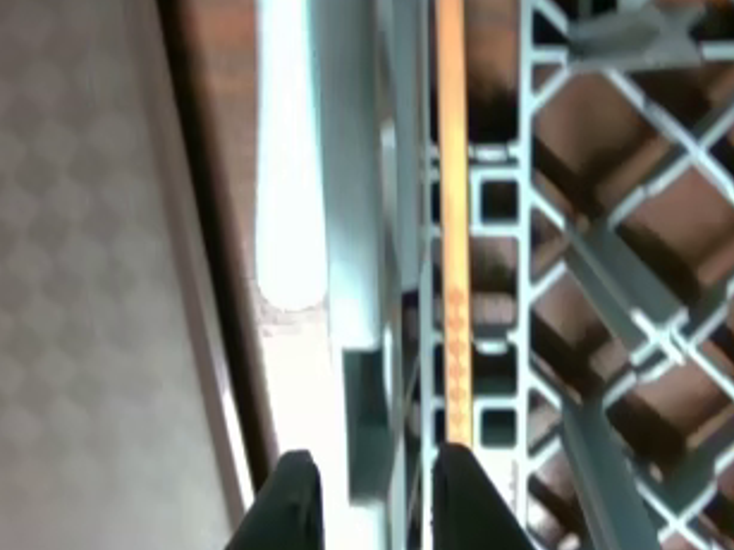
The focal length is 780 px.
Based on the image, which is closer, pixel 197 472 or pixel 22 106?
pixel 22 106

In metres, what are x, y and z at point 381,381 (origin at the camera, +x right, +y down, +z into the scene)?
(0.003, 0.020, 0.152)

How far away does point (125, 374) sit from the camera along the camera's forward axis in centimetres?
25.0

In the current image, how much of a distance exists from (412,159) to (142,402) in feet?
0.431

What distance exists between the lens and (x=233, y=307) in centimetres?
24.4

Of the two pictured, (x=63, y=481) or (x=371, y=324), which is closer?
(x=371, y=324)

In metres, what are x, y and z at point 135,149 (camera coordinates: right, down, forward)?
(-0.069, -0.038, 0.232)

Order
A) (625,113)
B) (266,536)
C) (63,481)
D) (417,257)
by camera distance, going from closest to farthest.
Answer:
1. (266,536)
2. (417,257)
3. (625,113)
4. (63,481)

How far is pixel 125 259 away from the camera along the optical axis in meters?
0.241

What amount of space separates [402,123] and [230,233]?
89mm

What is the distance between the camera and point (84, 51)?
0.226 meters

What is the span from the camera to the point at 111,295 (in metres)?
0.244

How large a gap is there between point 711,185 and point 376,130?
130 mm

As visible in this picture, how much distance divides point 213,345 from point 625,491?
127 mm

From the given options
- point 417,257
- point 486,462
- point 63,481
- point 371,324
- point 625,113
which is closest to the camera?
point 371,324

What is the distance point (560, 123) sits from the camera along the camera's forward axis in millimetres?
219

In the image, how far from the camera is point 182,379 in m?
0.248

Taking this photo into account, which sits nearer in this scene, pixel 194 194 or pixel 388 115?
pixel 388 115

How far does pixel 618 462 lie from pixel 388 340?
8.0cm

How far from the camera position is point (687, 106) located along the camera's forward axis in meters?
0.211

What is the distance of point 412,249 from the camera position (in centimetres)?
17.8

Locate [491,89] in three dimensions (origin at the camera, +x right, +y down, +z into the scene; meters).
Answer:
(0.035, -0.053, 0.217)
